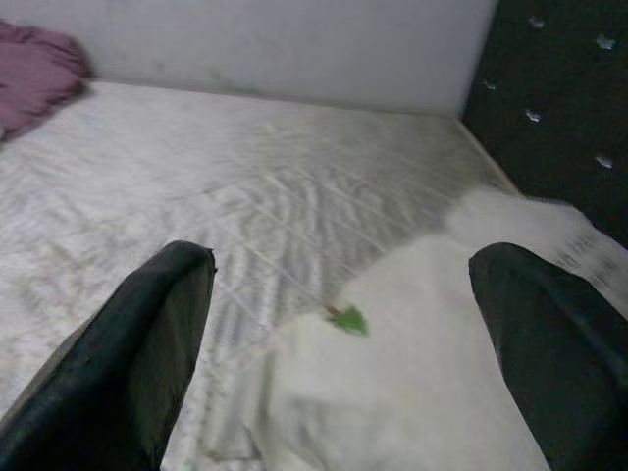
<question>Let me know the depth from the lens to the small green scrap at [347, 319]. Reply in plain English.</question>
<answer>Approximately 41.3 cm.</answer>
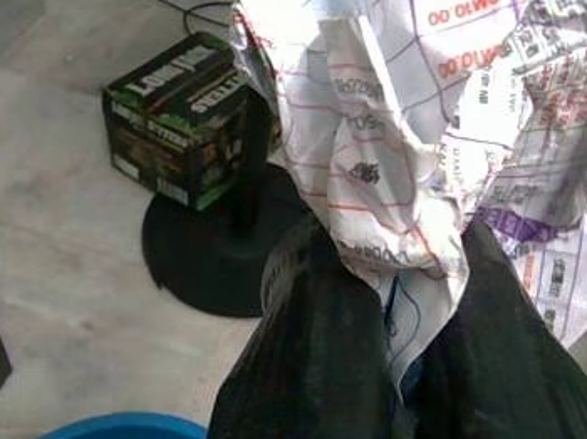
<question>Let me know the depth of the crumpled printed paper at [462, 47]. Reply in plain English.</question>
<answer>Approximately 6.3 cm.</answer>
